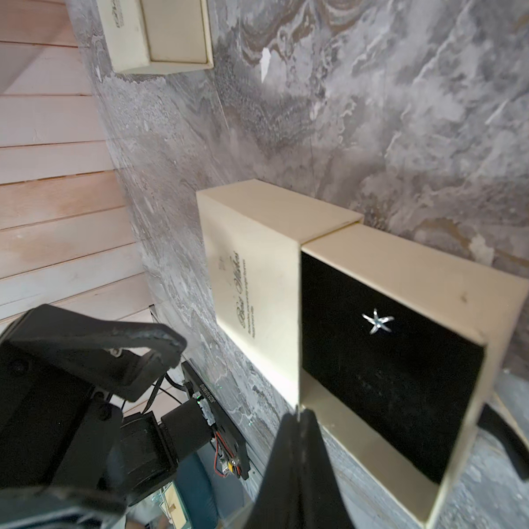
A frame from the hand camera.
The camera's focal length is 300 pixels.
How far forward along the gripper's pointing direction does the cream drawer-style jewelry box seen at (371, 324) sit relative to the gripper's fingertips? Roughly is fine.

Approximately 2 cm.

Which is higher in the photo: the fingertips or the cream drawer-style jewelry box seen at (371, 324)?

The cream drawer-style jewelry box seen at (371, 324) is higher in the photo.

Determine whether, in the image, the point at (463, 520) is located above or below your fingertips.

In the image, the point at (463, 520) is below the fingertips.

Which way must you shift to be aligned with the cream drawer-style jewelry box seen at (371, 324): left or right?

Right, that's it.

